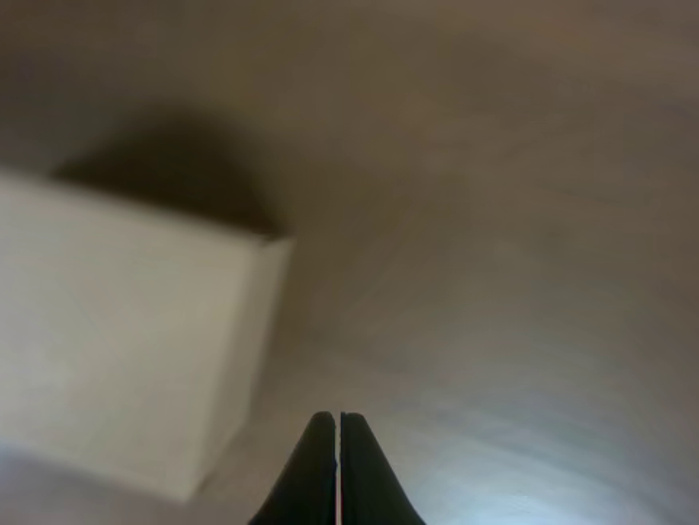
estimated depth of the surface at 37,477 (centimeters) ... 35
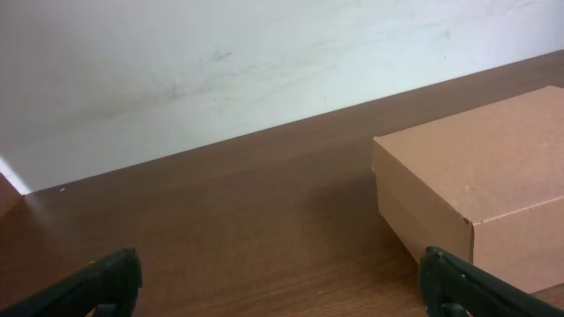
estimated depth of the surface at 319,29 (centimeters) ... 55
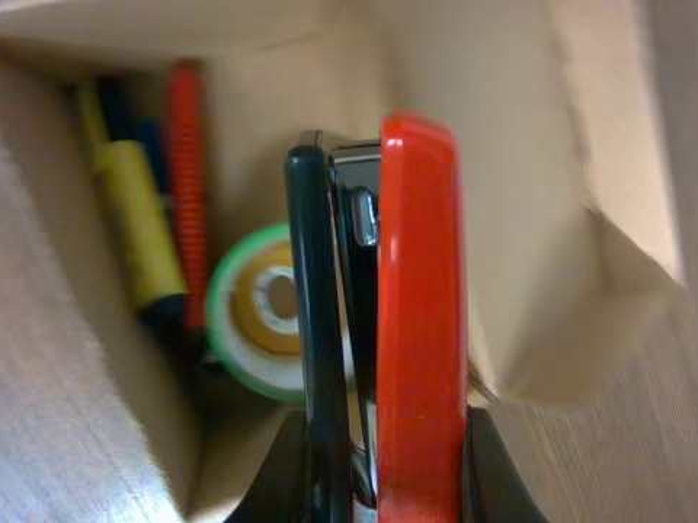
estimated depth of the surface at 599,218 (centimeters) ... 27
